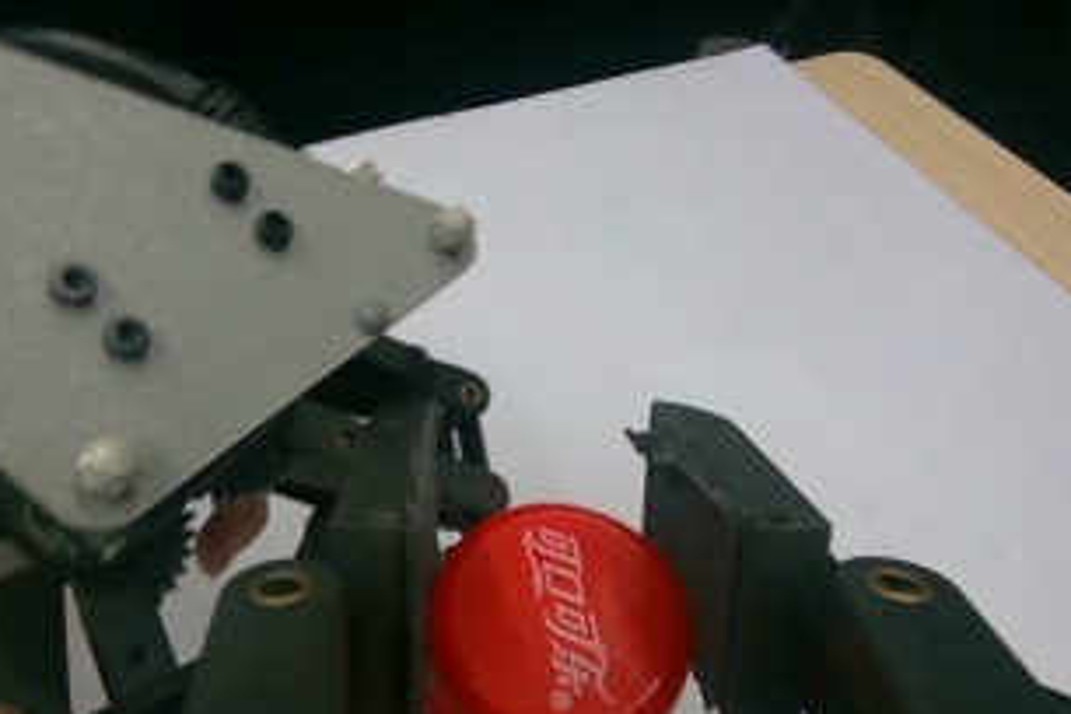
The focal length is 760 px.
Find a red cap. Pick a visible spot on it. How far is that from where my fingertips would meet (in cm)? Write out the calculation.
Where the fingertips would meet: at (535, 463), depth ≈ 11.2 cm
Red cap: at (558, 638), depth ≈ 9.4 cm
Forward = object depth − fingertip depth = 9.4 − 11.2 = -1.8 cm
Right of the fingertips ≈ 0.1 cm
Down from the fingertips ≈ 2.1 cm
Total distance = √(forward² + right² + down²) = √((-1.8)² + 0.1² + 2.1²) = 2.8 cm
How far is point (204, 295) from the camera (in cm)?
6.6
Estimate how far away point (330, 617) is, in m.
0.079
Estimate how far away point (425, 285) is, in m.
0.079
